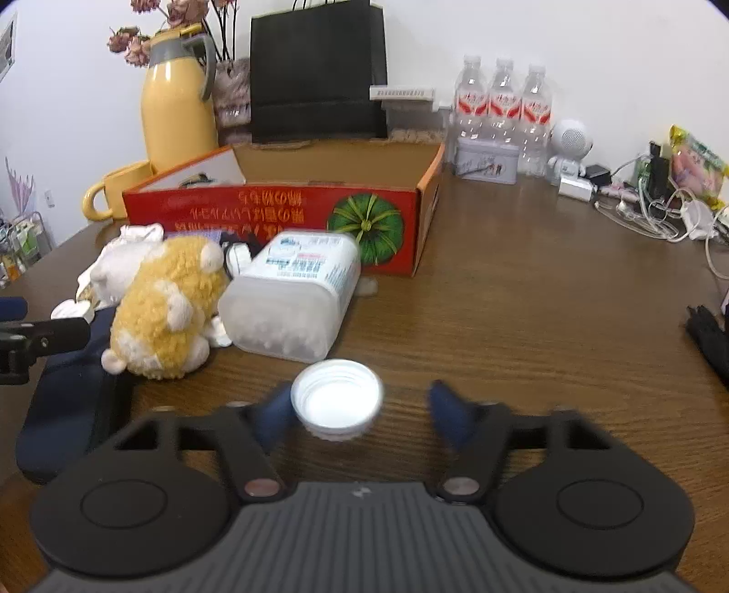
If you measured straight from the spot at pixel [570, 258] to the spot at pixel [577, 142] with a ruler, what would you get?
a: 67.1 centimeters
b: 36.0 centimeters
b
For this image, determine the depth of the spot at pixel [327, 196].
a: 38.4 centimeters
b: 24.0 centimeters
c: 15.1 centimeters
b
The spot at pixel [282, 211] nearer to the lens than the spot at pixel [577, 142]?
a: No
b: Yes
b
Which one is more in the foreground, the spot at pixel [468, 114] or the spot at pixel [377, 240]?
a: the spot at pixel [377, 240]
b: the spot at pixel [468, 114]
a
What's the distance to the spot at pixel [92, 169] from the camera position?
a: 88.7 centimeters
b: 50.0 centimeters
a
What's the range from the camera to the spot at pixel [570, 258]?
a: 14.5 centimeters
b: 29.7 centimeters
b
